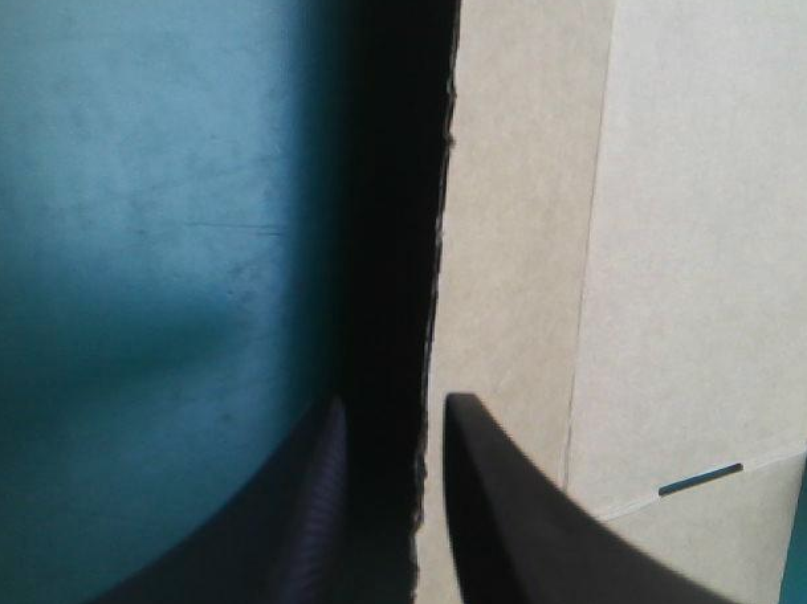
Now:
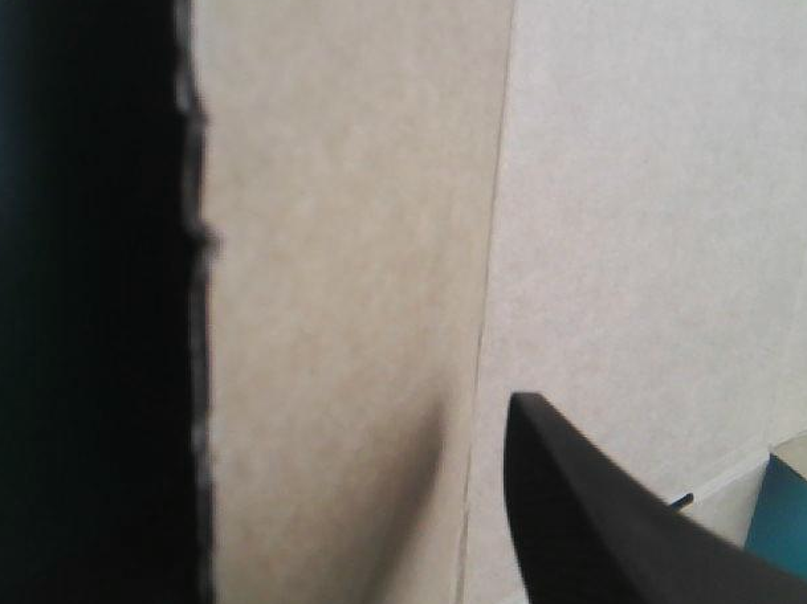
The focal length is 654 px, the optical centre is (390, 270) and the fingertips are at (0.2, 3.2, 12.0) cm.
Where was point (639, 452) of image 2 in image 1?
[696, 414]
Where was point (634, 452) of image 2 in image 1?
[692, 413]
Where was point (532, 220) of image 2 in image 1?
[617, 215]
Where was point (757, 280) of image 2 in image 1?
[786, 289]
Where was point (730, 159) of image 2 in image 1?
[758, 191]
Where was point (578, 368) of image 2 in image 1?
[648, 332]
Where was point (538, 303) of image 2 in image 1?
[621, 276]
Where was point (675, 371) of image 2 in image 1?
[722, 352]
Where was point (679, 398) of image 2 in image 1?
[727, 375]
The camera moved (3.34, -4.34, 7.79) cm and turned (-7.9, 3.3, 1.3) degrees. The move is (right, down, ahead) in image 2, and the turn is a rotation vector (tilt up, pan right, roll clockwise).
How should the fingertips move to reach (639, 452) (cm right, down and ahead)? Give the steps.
Same point in image 1: (696, 414)
Lens distortion: small
With the camera's turn undone = (696, 414) rotated by (7.9, -3.3, -1.3) degrees = (648, 313)
Shift in y = 313 - 452 = -139 px
Pixels from centre = 313 - 270 = 43 px
Depth = (focal length * move down - pixels from centre * move ahead) / shift = (654 * (-4.34) - 43 * 7.79) / (-139) = (-2838.36 - 334.97) / (-139) = -3173.33 / (-139) = 22.8 cm
Right of the camera = (x - centre x) * depth / focal length = (639 - 390) * 22.8 / 654 = 8.7 cm
Down from the camera = (y - centre y) * depth / focal length = (452 - 270) * 22.8 / 654 = 6.3 cm
Offset = (right, down, depth) - fingertips = (8.7, 6.3, 22.8) - (0.2, 3.2, 12.0) = (8.5, 3.1, 10.8) cm
Between the fingers? no
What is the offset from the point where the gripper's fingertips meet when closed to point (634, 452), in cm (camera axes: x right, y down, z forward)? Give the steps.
Same point in image 1: (692, 413)
Lens distortion: small
With the camera's turn undone = (692, 413) rotated by (7.9, -3.3, -1.3) degrees = (644, 312)
Shift in y = 312 - 452 = -140 px
Pixels from centre = 312 - 270 = 42 px
Depth = (focal length * move down - pixels from centre * move ahead) / shift = (654 * (-4.34) - 42 * 7.79) / (-140) = (-2838.36 - 327.18) / (-140) = -3165.54 / (-140) = 22.6 cm
Right of the camera: about 8.3 cm
Down from the camera: about 6.2 cm
Offset = (right, down, depth) - fingertips = (8.3, 6.2, 22.6) - (0.2, 3.2, 12.0) = (8.1, 3.0, 10.6) cm
Between the fingers? no
